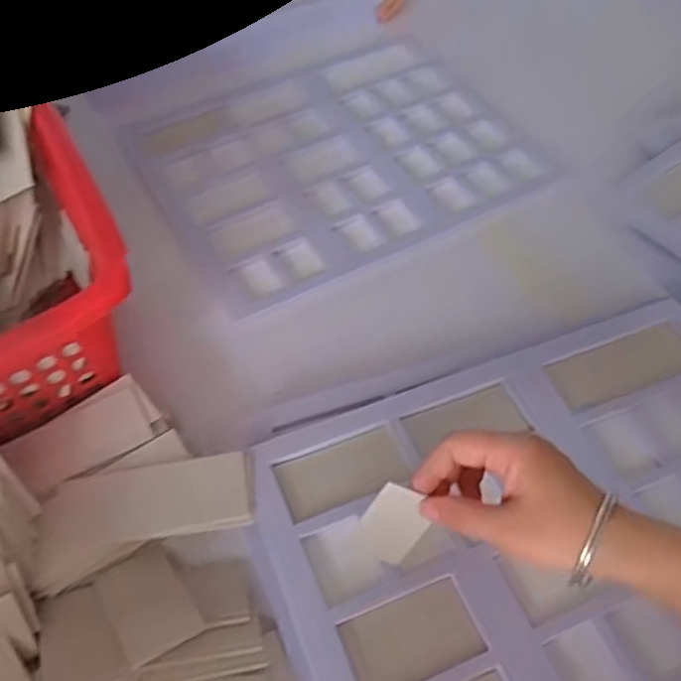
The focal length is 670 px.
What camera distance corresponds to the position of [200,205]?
755 mm

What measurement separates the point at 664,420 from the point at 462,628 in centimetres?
24.9

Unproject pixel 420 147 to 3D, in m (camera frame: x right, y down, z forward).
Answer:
(0.098, -0.237, 0.818)

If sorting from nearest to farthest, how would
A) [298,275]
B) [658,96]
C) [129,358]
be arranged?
[129,358], [298,275], [658,96]

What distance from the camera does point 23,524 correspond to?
473 mm

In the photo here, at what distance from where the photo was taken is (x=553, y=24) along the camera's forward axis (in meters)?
1.271

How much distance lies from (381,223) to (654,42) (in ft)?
2.371

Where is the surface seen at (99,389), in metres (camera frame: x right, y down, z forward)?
(-0.200, 0.041, 0.553)

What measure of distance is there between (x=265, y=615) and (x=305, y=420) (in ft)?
0.508

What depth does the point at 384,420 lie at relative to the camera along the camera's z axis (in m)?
0.548

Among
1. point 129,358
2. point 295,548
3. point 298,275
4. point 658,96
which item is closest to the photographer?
point 295,548

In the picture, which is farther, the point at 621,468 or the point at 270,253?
the point at 270,253

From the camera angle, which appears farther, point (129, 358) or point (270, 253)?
point (270, 253)

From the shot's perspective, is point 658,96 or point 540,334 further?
point 658,96

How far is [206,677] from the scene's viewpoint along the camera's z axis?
447mm

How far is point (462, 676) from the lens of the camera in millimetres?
439

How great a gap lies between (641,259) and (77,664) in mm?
619

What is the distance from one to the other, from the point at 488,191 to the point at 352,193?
6.18 inches

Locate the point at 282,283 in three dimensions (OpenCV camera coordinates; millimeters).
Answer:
(-59, -58, 672)

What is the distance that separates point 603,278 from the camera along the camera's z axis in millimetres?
683

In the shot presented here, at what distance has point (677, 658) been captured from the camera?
0.429 m

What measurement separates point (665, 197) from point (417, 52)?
41.3 cm

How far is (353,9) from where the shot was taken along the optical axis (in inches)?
37.32
